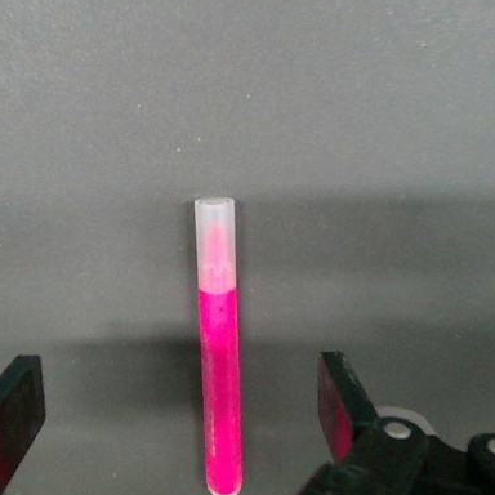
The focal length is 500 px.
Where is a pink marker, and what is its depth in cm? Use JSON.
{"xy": [214, 213], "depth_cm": 19.4}
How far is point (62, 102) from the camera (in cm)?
19.0
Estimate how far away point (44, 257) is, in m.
0.202
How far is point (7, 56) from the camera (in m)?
0.186
